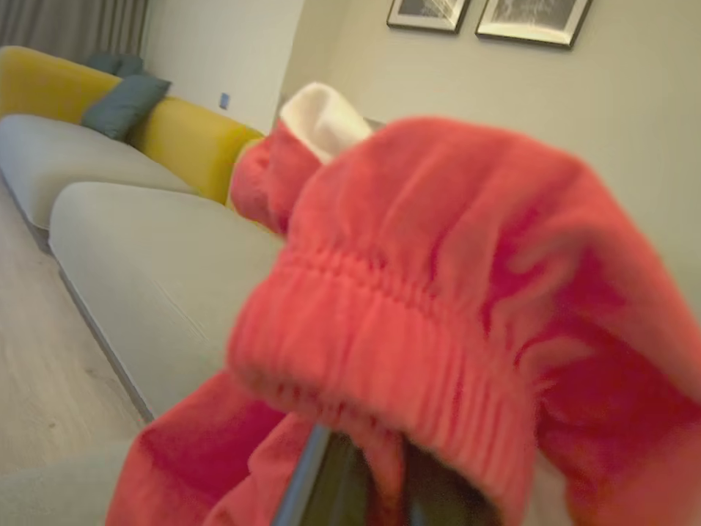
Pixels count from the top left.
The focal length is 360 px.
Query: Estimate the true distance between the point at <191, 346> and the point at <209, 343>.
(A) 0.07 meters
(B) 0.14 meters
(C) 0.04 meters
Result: (C) 0.04 meters
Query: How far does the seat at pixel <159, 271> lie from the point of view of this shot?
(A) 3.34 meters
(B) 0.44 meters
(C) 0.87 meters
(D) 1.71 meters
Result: (C) 0.87 meters
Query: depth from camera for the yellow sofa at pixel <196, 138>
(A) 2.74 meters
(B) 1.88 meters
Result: (B) 1.88 meters
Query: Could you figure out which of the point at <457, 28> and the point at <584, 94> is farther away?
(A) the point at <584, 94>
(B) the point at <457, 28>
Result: (B) the point at <457, 28>
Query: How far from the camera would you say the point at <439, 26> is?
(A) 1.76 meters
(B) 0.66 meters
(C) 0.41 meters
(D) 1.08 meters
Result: (A) 1.76 meters
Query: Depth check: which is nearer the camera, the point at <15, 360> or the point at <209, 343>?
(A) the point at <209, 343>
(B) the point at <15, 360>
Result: (A) the point at <209, 343>
